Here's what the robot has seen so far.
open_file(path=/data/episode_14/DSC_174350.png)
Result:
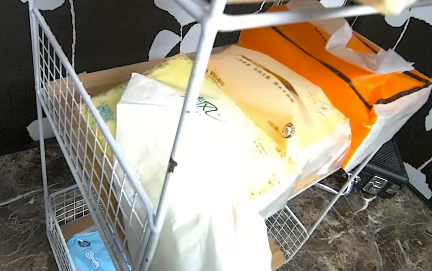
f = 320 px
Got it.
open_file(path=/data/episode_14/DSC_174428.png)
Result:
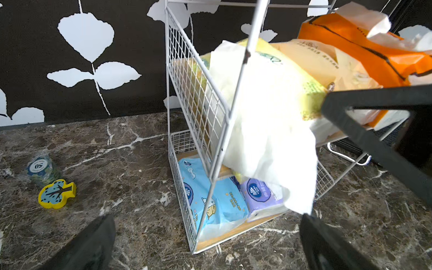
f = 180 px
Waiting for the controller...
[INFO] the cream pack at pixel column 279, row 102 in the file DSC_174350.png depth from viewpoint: 0.245 metres
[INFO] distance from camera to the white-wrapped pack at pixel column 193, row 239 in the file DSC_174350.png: 0.158 metres
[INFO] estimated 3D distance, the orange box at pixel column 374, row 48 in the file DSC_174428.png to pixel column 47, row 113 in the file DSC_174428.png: 0.666 metres
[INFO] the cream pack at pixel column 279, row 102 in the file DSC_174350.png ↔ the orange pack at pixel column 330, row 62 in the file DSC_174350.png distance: 0.075 metres
